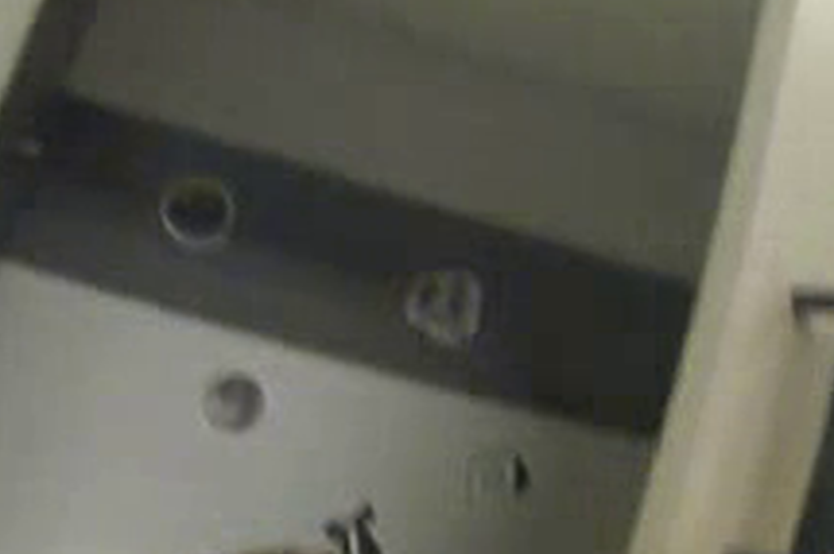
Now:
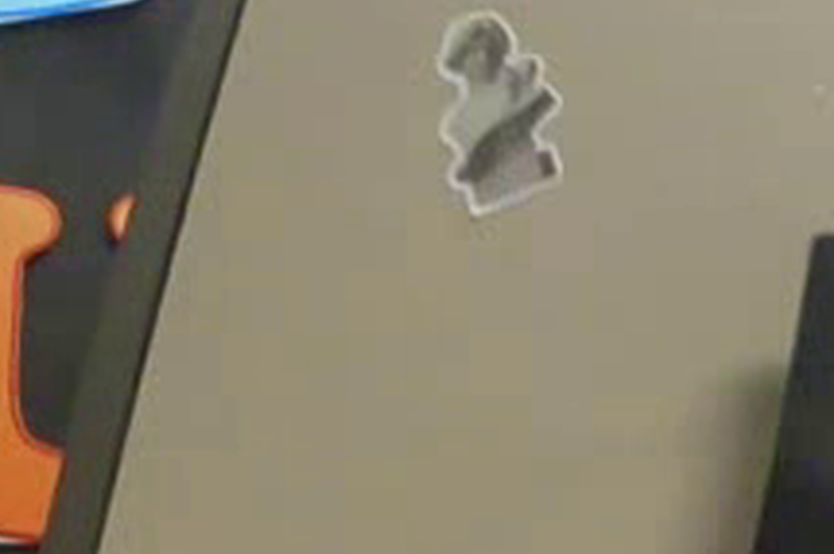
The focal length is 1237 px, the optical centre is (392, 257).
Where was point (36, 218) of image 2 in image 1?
out of view
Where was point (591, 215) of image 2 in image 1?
moved
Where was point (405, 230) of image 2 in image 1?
moved
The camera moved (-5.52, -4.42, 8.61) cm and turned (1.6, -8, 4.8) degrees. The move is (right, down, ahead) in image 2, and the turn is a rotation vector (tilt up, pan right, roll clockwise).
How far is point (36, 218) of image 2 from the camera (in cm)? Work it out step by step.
Match in image 1: out of view, so can't triangulate
Depth by eye ≈ 95.8 cm
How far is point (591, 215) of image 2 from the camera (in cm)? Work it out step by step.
Match in image 1: it moved, so can't triangulate
Depth by eye ≈ 35.2 cm
